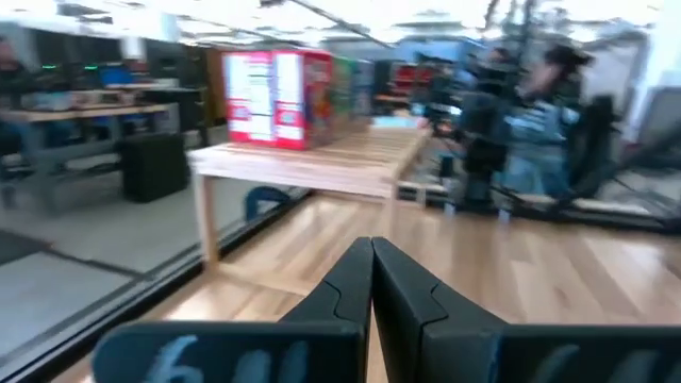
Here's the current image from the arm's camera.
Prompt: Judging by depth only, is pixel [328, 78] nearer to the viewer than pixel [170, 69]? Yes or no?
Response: yes

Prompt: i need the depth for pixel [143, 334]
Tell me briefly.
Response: Its depth is about 3cm.

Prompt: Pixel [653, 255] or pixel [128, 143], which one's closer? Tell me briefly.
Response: Pixel [653, 255] is the nearer one.

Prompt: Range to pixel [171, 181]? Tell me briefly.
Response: Approximately 342cm.

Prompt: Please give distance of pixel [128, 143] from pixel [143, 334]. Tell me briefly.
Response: approx 359cm

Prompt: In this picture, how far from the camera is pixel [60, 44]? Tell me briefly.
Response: Pixel [60, 44] sits about 312cm away.

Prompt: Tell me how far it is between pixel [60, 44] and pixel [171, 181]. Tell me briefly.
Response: Straight line: 156cm.

